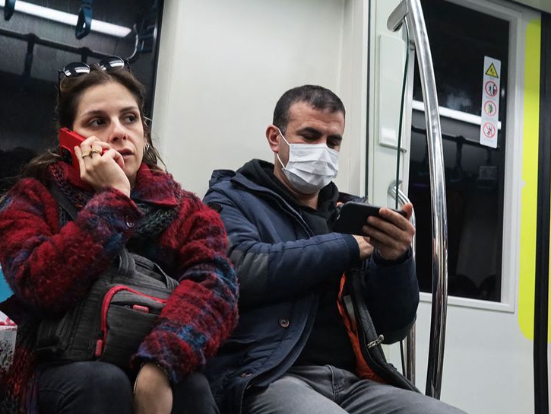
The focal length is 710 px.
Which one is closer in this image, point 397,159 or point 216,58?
point 397,159

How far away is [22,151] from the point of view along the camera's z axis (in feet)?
8.57

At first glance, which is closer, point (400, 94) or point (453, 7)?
point (400, 94)

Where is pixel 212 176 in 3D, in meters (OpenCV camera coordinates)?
(-0.21, -0.10, 2.36)

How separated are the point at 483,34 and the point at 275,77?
1.36 metres

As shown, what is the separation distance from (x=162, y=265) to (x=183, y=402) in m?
0.38

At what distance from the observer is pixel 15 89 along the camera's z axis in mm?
2664

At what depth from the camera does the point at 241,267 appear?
189 centimetres

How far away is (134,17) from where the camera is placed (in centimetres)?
291

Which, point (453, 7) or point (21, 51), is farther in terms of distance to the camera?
point (453, 7)

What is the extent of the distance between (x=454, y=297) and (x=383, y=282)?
1351 mm

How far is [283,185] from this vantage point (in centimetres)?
227

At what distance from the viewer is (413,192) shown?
10.8ft

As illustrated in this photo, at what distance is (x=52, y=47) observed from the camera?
2753 mm

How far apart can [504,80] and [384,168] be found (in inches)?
60.6

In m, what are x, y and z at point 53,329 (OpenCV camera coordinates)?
(-0.46, 0.26, 1.49)

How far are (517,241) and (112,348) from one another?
2456mm

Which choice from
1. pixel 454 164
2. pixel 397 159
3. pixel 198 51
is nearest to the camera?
pixel 397 159

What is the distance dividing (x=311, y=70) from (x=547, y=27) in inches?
59.1

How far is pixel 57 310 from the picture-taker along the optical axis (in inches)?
58.6

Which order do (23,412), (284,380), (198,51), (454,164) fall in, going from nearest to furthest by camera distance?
(23,412) < (284,380) < (198,51) < (454,164)

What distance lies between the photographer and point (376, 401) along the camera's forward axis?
184 centimetres

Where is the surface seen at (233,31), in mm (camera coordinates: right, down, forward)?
(-164, -690, 2819)
